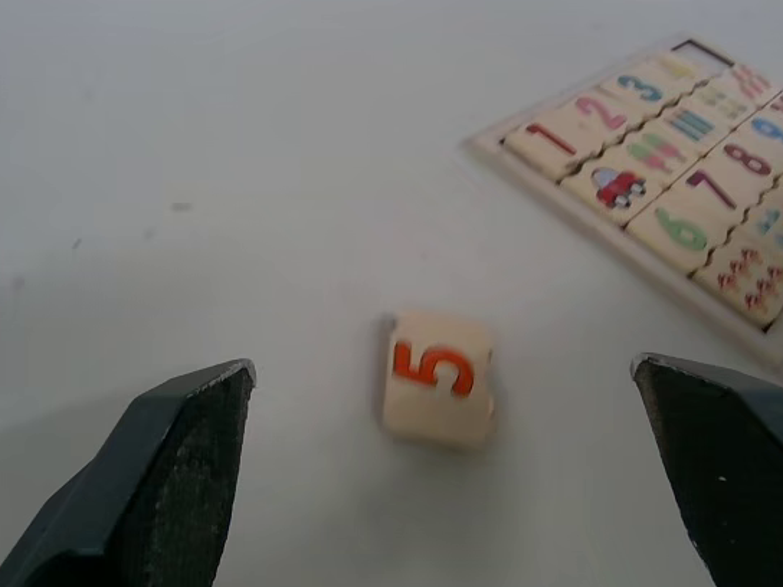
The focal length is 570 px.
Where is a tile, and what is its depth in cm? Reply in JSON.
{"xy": [439, 403], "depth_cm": 13.6}
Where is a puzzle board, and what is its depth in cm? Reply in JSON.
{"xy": [704, 170], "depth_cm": 22.4}
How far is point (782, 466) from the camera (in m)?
0.064
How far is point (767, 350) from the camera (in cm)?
17.5
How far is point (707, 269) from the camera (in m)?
0.187
